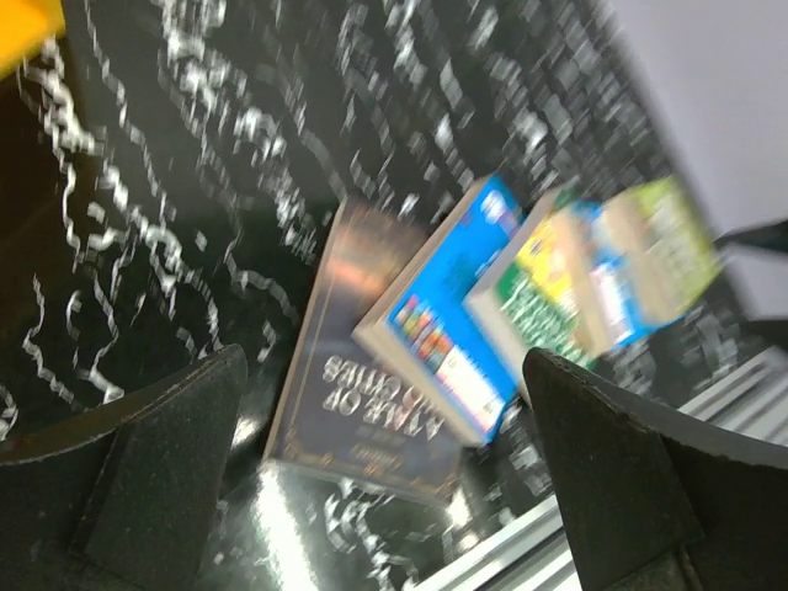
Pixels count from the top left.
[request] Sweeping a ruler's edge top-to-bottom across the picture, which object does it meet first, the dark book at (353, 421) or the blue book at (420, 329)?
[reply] the blue book
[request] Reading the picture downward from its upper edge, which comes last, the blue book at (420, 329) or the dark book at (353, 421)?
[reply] the dark book
